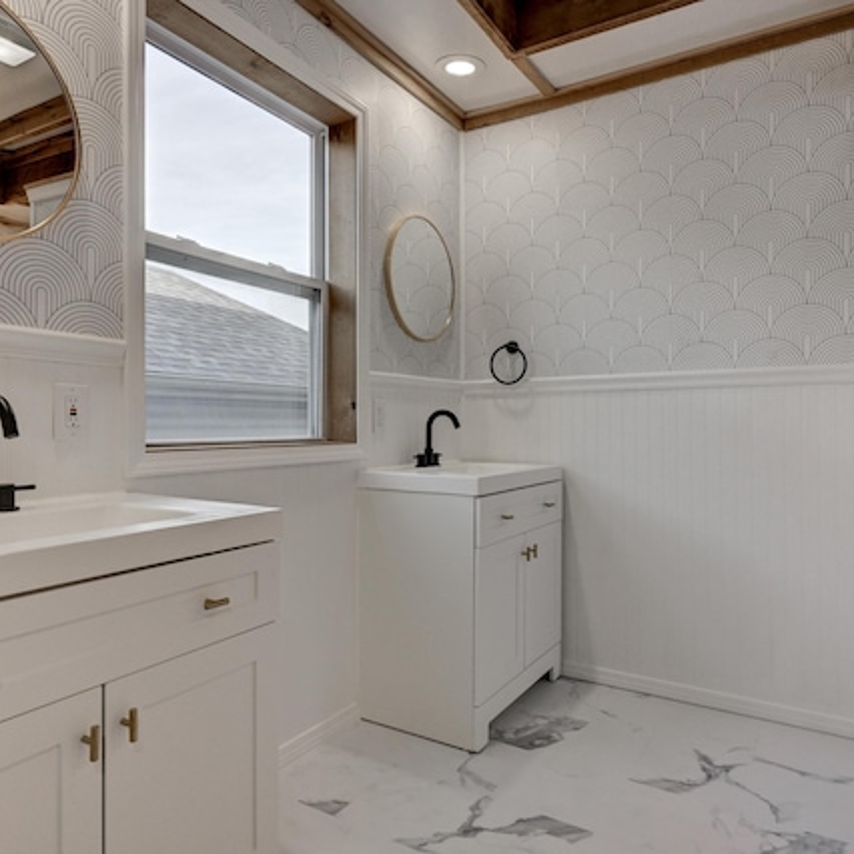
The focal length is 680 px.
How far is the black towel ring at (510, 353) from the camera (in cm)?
293.2
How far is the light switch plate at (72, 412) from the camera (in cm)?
154.2
